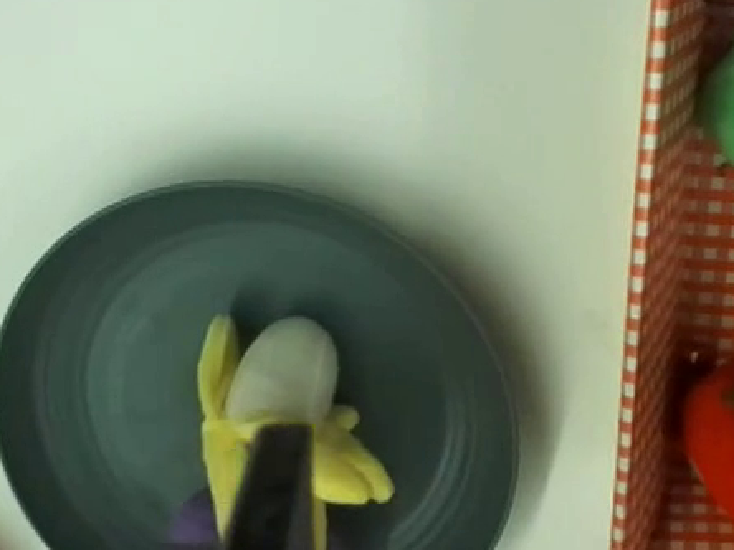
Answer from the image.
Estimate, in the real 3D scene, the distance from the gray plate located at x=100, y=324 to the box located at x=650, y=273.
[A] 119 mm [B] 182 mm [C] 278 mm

C

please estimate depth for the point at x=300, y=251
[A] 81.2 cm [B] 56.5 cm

B

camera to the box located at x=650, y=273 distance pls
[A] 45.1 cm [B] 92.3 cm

A

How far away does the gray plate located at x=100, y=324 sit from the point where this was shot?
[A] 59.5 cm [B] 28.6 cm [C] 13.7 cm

A

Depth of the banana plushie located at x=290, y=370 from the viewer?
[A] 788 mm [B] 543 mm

B

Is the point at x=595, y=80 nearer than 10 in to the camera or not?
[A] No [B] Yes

A

